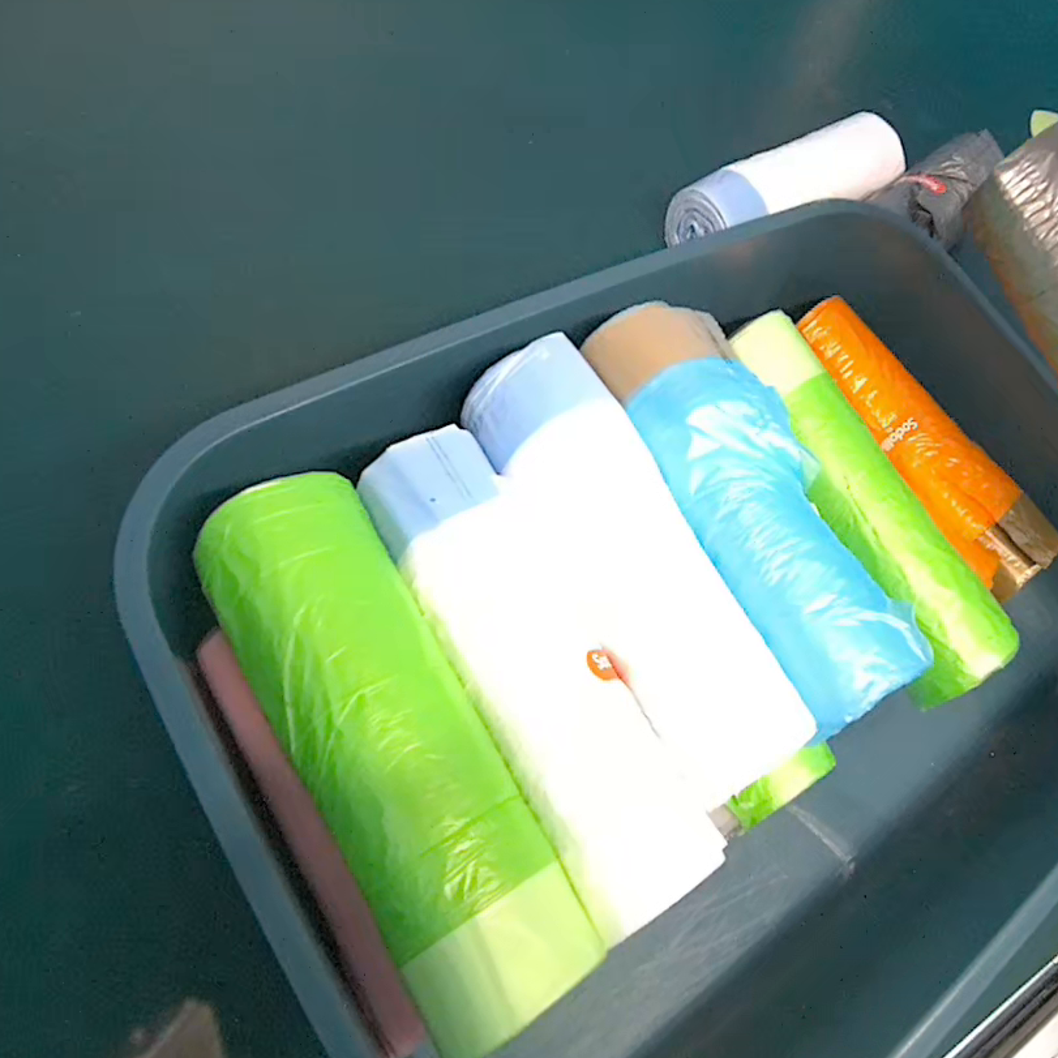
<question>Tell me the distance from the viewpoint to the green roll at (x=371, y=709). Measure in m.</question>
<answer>approx. 0.216 metres</answer>
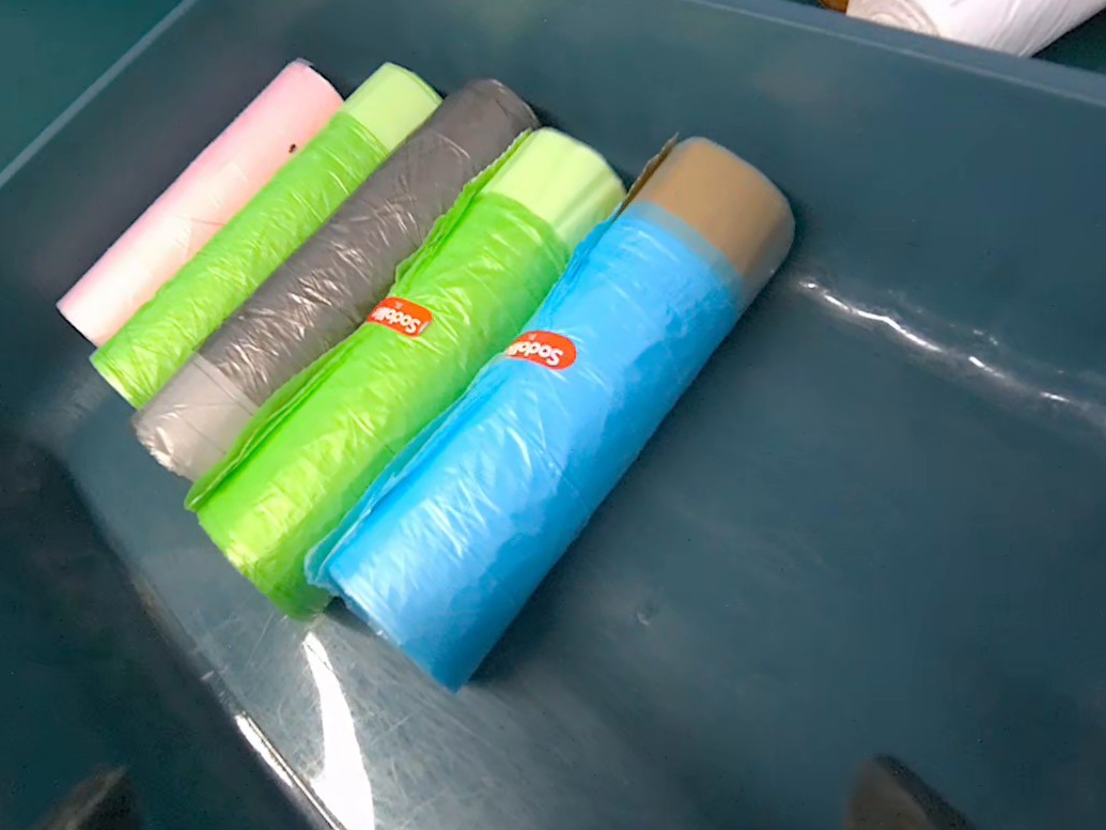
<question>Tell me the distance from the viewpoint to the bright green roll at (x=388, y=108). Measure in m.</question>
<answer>approx. 0.262 metres</answer>
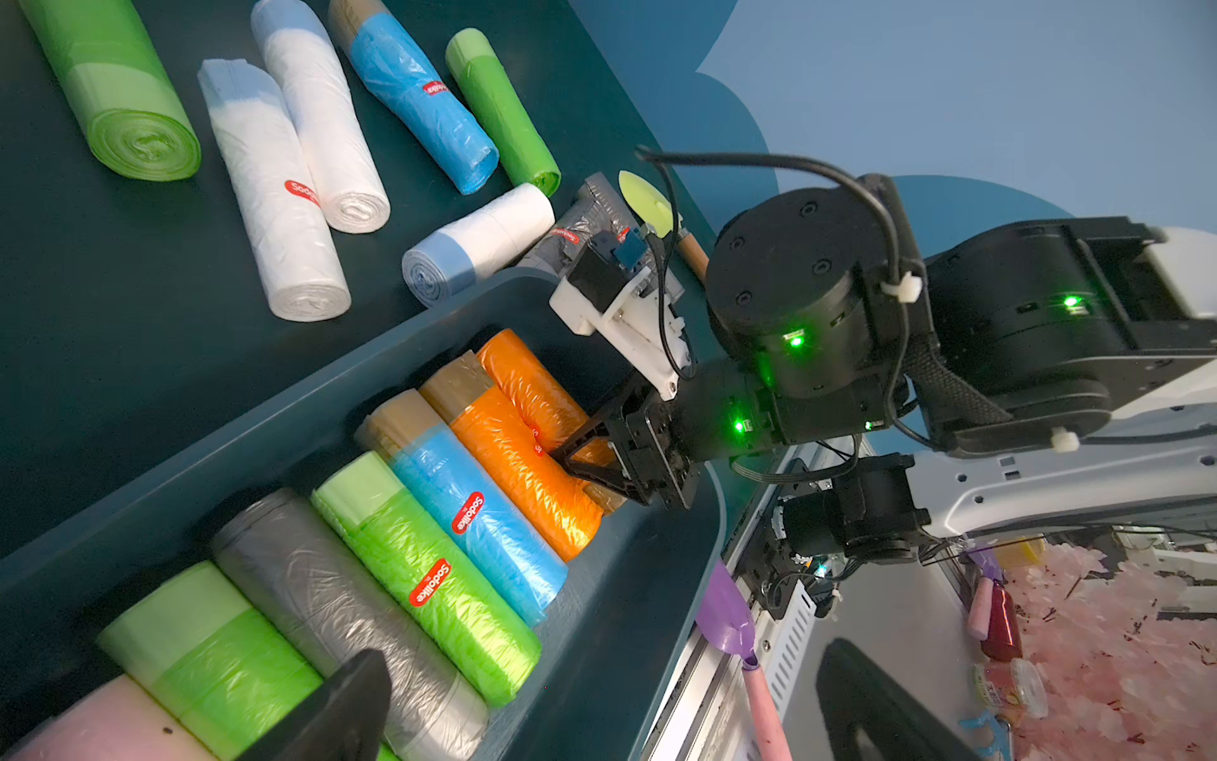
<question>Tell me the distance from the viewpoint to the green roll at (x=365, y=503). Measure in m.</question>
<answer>approx. 0.217 metres</answer>
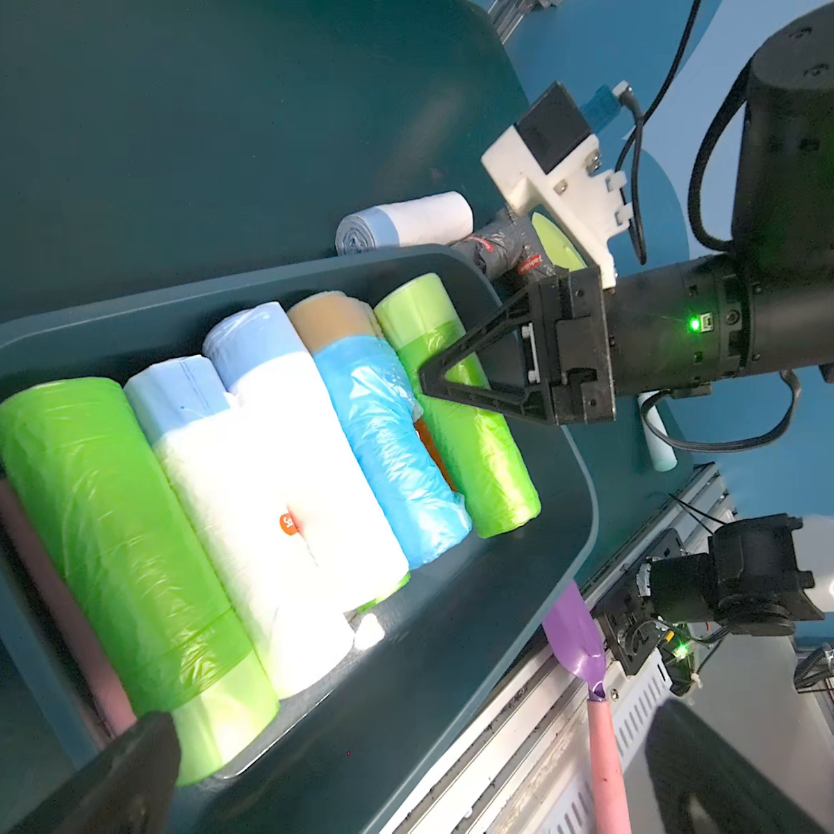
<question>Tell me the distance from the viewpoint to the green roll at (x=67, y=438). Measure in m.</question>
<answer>approx. 0.166 metres</answer>
